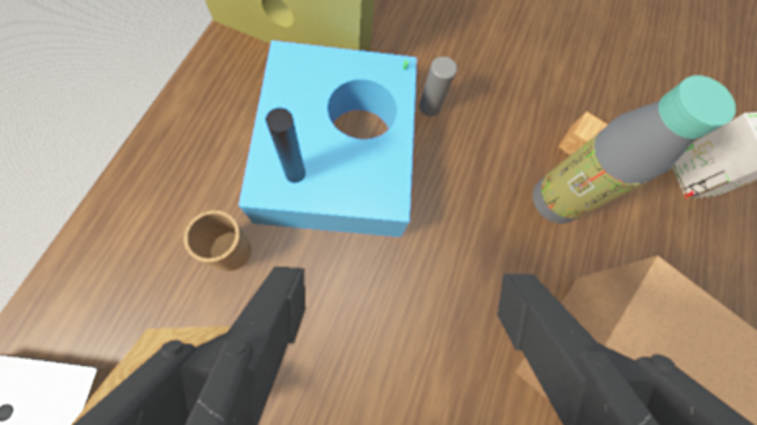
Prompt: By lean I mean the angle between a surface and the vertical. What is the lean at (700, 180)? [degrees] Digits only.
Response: 0

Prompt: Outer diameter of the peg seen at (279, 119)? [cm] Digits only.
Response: 1.5

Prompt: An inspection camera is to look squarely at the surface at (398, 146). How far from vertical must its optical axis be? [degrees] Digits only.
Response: 0

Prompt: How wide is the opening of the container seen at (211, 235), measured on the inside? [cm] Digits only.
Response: 3.1

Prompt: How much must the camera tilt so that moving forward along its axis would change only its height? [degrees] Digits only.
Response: 20

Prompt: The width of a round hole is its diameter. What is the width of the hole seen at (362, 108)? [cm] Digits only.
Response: 5.5

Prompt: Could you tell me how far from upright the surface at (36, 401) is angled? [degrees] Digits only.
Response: 90

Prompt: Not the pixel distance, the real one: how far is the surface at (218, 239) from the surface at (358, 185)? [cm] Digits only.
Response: 11.8

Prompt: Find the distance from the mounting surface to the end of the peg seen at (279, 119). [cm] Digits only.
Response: 7.0

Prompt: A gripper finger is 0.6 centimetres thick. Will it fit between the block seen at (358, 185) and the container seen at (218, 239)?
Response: Yes

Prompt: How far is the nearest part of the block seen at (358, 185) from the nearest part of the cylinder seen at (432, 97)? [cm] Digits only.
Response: 1.0

